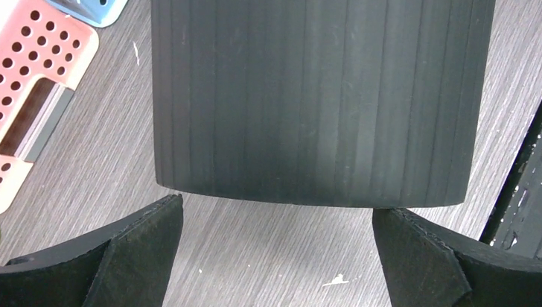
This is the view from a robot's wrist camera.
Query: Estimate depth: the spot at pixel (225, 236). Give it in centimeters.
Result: Roughly 29.8 cm.
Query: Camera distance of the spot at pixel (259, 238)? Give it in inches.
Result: Its depth is about 11.7 in.
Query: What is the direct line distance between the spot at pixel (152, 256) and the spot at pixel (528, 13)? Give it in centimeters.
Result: About 39.3 cm, straight-line.
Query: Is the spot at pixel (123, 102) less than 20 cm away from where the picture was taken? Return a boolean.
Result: False
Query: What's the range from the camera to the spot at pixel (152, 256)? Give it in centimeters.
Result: About 11.5 cm.
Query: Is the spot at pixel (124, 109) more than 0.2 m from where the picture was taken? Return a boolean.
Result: True
